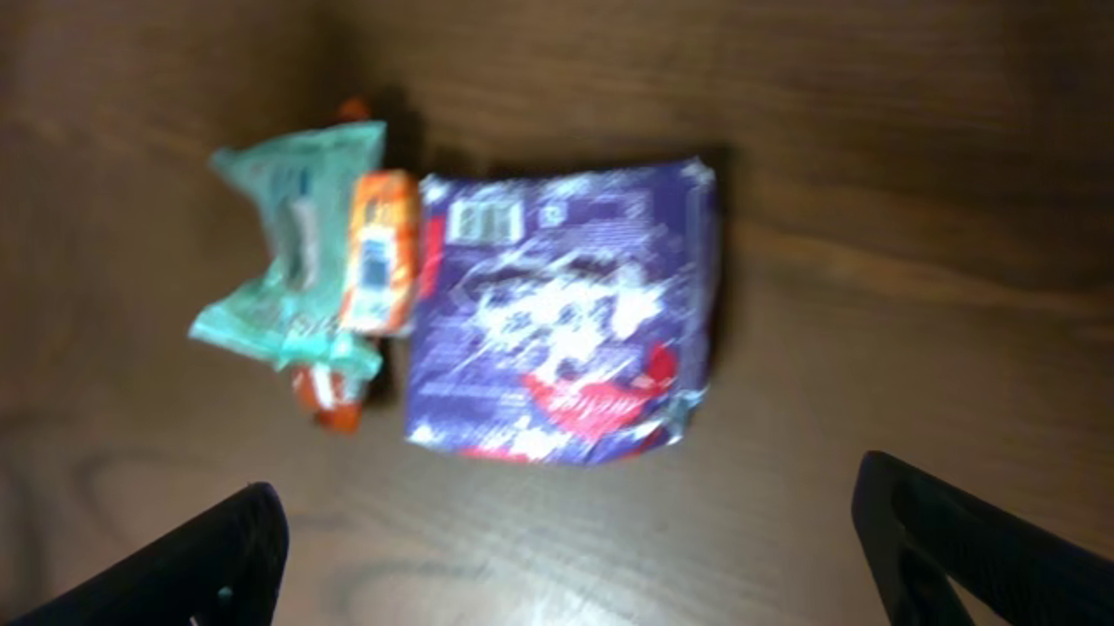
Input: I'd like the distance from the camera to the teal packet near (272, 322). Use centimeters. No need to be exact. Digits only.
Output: 26
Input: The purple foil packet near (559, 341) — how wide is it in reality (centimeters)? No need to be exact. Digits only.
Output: 12
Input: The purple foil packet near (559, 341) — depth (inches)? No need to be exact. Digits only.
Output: 9
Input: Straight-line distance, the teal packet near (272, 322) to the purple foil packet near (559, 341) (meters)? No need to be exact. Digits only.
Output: 0.14
